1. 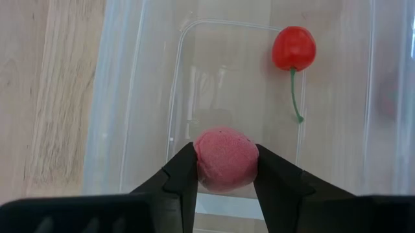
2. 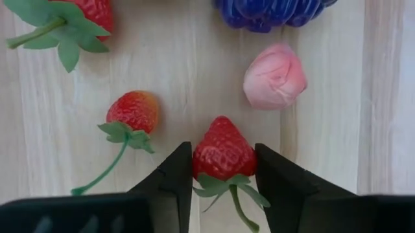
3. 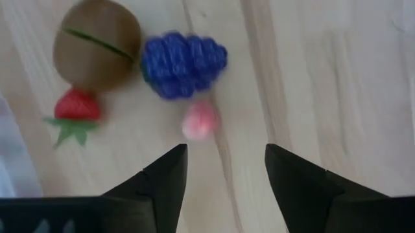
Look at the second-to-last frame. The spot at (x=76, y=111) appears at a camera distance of 0.110 m.
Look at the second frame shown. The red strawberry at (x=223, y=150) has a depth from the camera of 0.091 m.
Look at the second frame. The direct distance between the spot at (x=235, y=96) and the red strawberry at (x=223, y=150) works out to 0.035 m.
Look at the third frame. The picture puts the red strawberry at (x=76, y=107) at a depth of 0.152 m.
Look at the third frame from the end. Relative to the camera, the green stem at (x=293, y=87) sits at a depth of 0.129 m.
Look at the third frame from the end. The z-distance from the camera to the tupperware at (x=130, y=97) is 0.129 m.
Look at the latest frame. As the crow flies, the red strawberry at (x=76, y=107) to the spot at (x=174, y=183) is 0.115 m.
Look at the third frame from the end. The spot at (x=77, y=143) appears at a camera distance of 0.127 m.
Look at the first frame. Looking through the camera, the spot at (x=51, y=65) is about 0.129 m away.
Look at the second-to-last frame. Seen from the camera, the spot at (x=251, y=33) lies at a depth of 0.111 m.
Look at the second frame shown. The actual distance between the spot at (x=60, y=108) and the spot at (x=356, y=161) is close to 0.166 m.
